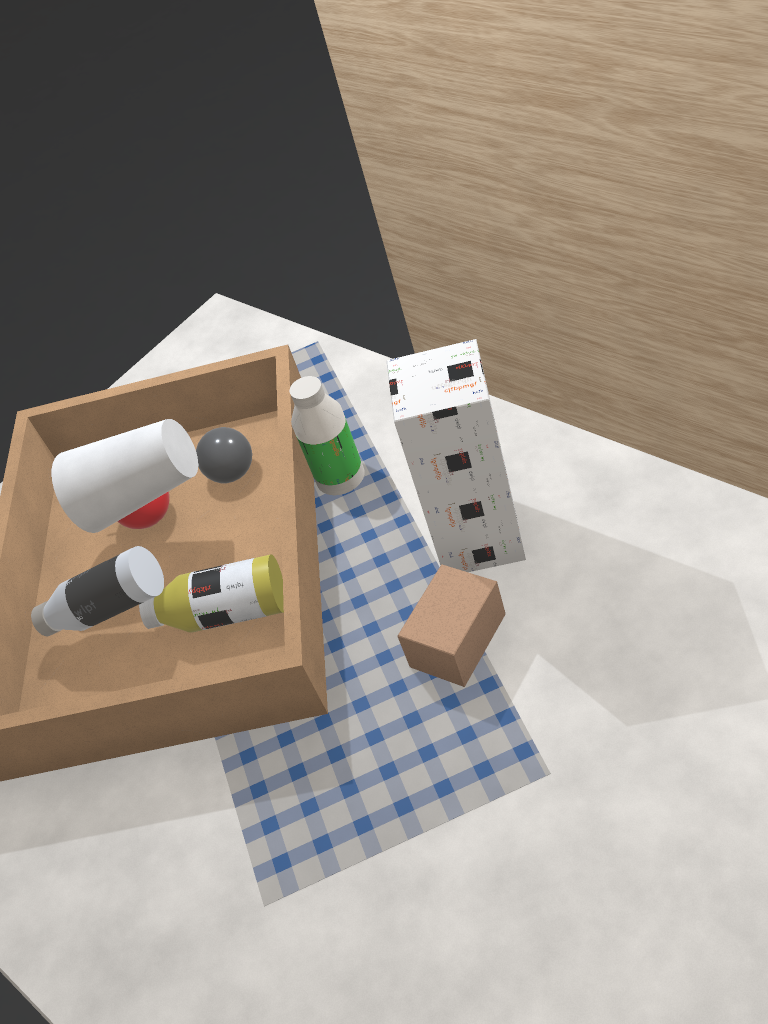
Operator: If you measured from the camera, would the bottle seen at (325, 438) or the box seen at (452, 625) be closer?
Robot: box
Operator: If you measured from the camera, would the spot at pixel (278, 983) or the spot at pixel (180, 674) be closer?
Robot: spot at pixel (278, 983)
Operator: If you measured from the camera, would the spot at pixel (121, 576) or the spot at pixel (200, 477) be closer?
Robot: spot at pixel (121, 576)
